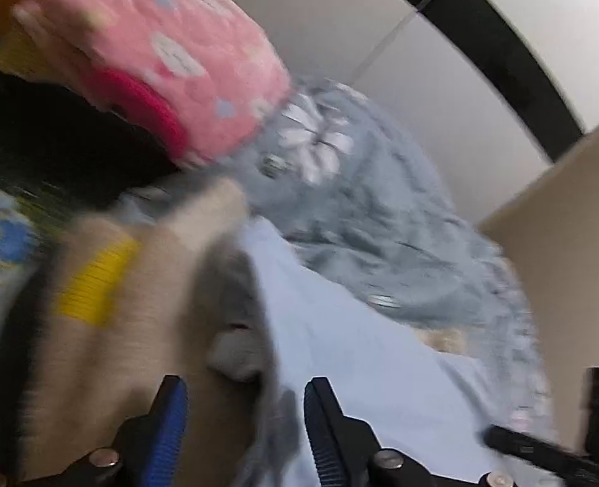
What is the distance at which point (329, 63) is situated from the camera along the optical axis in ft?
4.956

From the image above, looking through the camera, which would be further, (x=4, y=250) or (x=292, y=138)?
(x=292, y=138)

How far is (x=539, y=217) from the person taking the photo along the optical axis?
2.826 m

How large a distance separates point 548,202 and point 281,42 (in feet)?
8.688

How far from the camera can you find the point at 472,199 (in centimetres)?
192.5

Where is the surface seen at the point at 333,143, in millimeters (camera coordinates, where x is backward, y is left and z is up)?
(-672, -65, 180)

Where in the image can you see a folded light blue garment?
[366,345]

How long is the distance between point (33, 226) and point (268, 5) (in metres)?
1.366

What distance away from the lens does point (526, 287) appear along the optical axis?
2609mm

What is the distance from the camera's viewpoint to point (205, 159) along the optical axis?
47.8 cm

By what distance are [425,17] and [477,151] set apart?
2.356 ft

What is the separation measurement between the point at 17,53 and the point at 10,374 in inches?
17.52

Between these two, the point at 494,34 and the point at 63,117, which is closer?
the point at 63,117

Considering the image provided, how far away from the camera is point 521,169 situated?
5.829ft

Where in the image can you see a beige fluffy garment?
[136,345]

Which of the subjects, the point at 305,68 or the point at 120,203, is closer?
the point at 120,203

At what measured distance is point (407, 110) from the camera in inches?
64.55

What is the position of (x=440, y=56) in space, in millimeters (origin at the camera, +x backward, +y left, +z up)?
(-1458, -643, 824)

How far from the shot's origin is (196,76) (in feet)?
1.461
